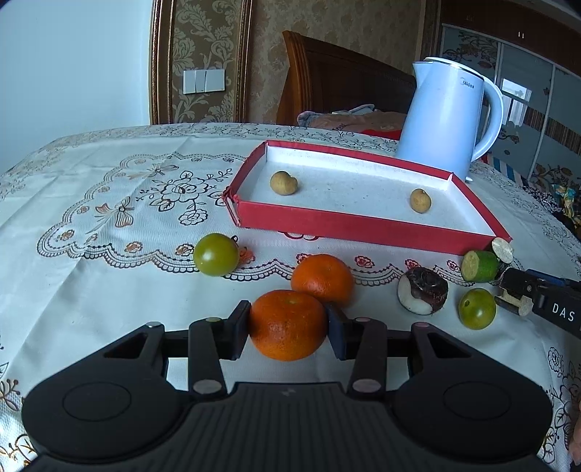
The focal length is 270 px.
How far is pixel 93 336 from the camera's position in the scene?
0.479ft

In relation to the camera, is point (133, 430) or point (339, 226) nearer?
point (133, 430)

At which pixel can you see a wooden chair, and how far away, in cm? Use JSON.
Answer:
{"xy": [337, 84], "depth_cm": 129.7}

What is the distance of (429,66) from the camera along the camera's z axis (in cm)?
34.9

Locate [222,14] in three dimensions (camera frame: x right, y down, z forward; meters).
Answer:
(-0.246, -0.863, 0.742)

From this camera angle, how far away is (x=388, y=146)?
609mm

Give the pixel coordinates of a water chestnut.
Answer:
(422,296)

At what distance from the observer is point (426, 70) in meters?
0.359

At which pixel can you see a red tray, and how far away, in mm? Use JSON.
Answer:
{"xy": [363, 232], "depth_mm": 256}

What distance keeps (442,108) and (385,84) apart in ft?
5.514

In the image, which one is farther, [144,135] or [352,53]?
[352,53]

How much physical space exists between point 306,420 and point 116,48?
104.9 cm

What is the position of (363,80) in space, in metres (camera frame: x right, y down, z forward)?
(0.491, -1.028, 1.470)

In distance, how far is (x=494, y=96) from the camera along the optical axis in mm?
352

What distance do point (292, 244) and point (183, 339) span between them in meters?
0.170

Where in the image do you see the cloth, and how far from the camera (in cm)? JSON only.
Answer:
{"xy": [90, 202], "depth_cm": 28.2}

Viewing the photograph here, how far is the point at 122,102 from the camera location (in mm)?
727

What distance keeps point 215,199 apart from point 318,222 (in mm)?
130

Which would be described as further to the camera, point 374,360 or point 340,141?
point 340,141

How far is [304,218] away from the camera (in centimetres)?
24.9

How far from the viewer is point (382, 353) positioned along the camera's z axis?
0.076m
